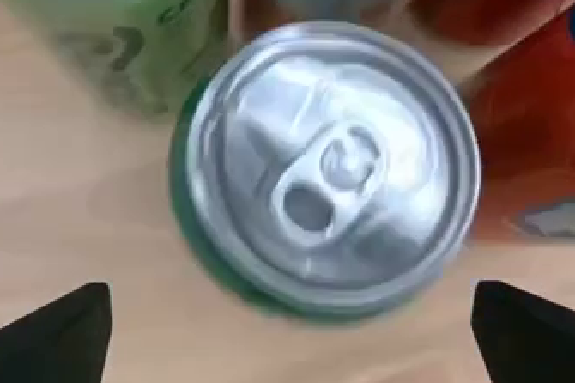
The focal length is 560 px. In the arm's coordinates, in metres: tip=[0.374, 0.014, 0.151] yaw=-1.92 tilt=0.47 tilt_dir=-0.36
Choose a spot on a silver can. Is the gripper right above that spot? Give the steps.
Silver can: pixel (325, 162)
Spot straight below the gripper: (300, 301)
Error right in the image ≈ 0.003 m
Error up in the image ≈ 0.026 m
Image right, in the arm's axes = (cos(yaw), sin(yaw)) = (cos(-1.92), sin(-1.92)) = (-0.342, -0.940)
Image up, in the arm's axes = (-sin(yaw), cos(yaw)) = (0.940, -0.342)
Move = error right × image right + error up × image up = 0.003 × (-0.342, -0.940) + 0.026 × (0.940, -0.342) = (0.023, -0.012) m
Goal = tip + move = (0.374, 0.014) + (0.023, -0.012) = (0.397, 0.002) m
Distance to move = √(0.023² + (-0.012)²) = 0.026 m
Lined up (within 0.02 m)? 0.026 ≥ 0.02, so no
